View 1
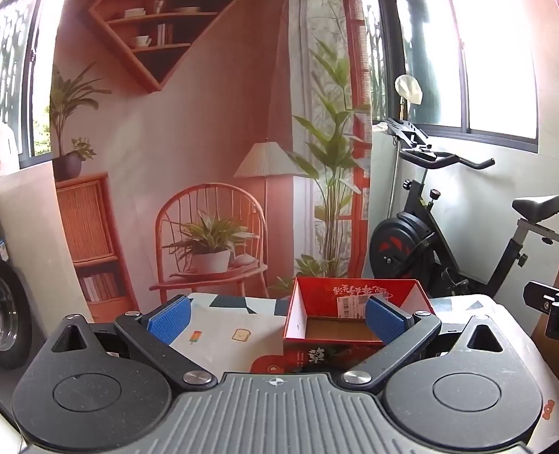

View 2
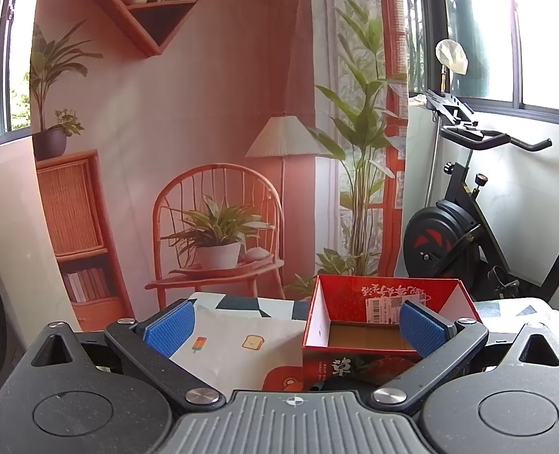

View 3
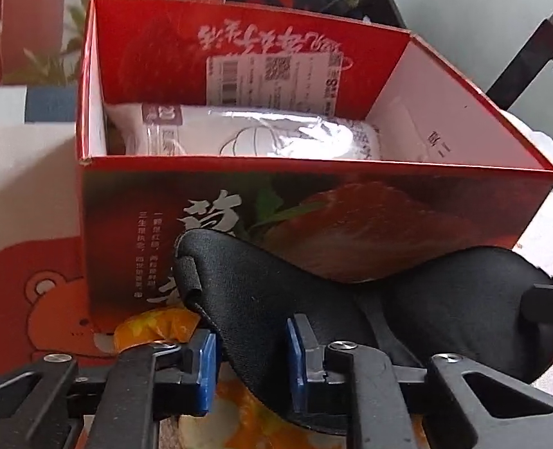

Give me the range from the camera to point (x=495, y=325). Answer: 21.3 centimetres
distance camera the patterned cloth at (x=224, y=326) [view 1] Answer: 66.2 centimetres
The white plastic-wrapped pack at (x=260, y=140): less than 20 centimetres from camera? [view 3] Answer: nope
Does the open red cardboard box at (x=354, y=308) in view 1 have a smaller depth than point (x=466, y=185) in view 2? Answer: yep
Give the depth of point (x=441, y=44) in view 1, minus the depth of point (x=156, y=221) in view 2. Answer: 33.0 centimetres
